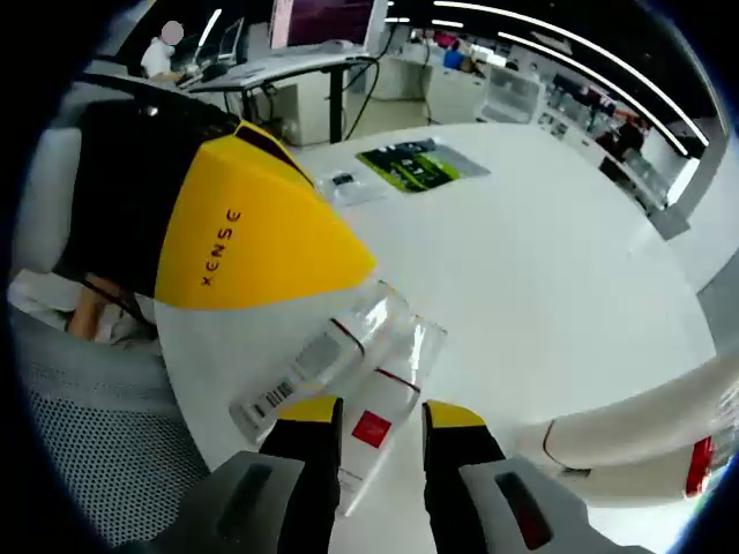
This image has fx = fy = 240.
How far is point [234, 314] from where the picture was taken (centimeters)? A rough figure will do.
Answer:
I'd estimate 16 centimeters.
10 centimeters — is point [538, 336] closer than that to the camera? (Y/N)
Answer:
N.
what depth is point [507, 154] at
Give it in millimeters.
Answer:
Looks like 378 millimeters.
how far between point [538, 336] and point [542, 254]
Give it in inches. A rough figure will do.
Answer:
Best guess: 4 inches.
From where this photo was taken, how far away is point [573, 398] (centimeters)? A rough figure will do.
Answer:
I'd say 14 centimeters.
